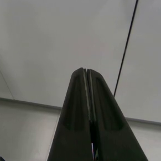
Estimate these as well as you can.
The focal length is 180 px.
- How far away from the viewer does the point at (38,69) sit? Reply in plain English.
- The depth is 551 millimeters.
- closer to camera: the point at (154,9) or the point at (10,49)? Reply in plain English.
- The point at (154,9) is closer.
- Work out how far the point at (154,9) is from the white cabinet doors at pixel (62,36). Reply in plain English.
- approx 206 millimeters
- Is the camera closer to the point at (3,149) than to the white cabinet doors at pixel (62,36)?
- Nope
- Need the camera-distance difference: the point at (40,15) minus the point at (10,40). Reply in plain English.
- Depth difference is -74 millimeters.
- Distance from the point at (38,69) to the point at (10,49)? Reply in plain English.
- They're about 102 millimeters apart.
